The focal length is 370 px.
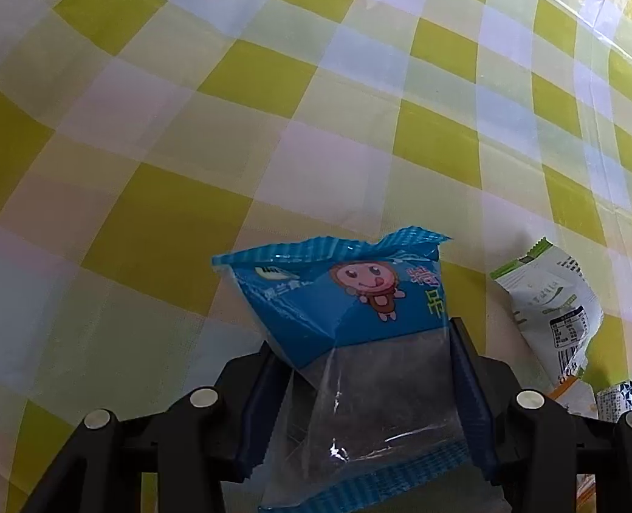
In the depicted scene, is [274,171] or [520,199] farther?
[520,199]

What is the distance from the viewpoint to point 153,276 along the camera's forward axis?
0.439 feet

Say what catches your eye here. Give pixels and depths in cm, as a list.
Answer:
- blue snack packet [357, 311]: 9.3 cm

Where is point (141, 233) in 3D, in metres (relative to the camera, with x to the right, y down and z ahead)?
(-0.071, -0.008, 0.141)

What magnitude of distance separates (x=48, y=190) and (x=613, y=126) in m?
0.449

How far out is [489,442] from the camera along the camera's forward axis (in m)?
0.066

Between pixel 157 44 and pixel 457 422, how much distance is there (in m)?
0.234

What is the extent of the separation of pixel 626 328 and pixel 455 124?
0.579 ft

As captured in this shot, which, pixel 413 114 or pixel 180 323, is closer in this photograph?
pixel 180 323

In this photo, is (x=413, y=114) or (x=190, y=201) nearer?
(x=190, y=201)

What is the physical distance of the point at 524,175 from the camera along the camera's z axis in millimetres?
215

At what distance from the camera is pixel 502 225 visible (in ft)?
0.616

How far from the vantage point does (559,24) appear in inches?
10.73

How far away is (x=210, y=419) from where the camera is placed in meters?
0.075

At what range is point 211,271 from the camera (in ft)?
0.462

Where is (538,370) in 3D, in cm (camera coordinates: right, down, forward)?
(10.1, 5.5, 14.7)

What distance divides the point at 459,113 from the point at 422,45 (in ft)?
0.241

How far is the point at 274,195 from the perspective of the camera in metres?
0.164
